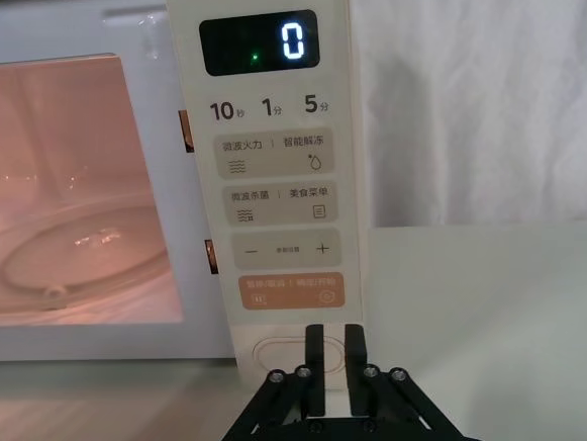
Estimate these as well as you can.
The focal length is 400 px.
Q1. From the camera, how far is the black display?
A1. 17.6 centimetres

Q2. For a 4 centimetres opening, is the black display narrow enough?
A2. Yes

Q3. How long would the black display be if I held it up to a ruler?
A3. 5.2 centimetres

Q4. what length is the orange key
A4. 5.9 centimetres

Q5. distance camera the grey keys
A5. 19.5 centimetres

